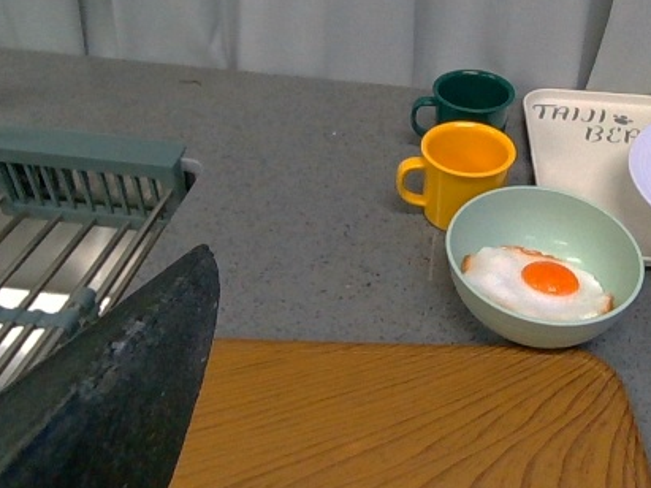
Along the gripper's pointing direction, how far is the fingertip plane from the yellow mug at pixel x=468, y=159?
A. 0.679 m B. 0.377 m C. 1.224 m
B
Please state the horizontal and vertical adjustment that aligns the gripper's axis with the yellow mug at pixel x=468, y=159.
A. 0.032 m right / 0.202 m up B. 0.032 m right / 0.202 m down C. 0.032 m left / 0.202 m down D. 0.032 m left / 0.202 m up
B
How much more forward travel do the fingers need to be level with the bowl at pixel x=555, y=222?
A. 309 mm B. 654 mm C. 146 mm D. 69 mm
A
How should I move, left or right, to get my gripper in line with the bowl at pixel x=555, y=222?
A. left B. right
B
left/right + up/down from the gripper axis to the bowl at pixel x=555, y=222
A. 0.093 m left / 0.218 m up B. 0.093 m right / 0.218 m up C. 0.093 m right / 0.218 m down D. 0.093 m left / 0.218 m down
C
